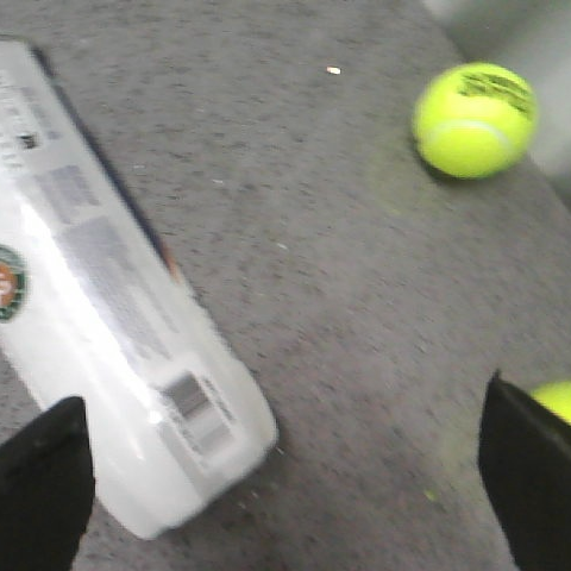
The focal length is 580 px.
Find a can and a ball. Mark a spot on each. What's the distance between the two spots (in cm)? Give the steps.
Can: pixel (80, 292), depth: about 21.3 cm
Ball: pixel (476, 113), depth: about 32.6 cm
Difference in the image plane: about 20.5 cm
Depth difference = 32.6 - 21.3 = 11.3 cm
Straight-line distance = sqrt(difference in the image plane^2 + depth difference^2) = sqrt(20.5^2 + 11.3^2) = 23.4 cm
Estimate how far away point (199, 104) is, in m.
0.340
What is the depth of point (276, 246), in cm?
32.7
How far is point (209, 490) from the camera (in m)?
0.211
